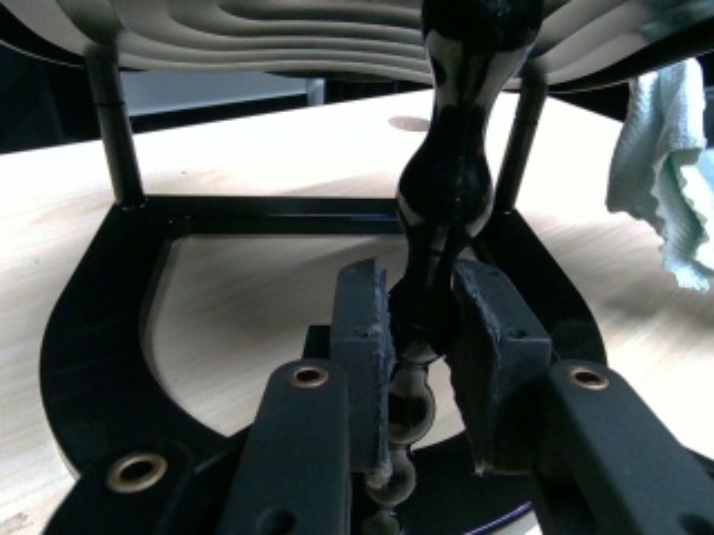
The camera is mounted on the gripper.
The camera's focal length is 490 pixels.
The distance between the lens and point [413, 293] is 9.0 cm.
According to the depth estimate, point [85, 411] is 19.1 cm from the camera.
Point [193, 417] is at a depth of 19.4 cm.
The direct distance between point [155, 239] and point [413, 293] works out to 23.8 cm.
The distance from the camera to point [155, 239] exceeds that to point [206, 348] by 5.5 cm.
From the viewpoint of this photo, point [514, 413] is 7.5 cm away.
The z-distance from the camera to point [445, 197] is 8.0 cm.
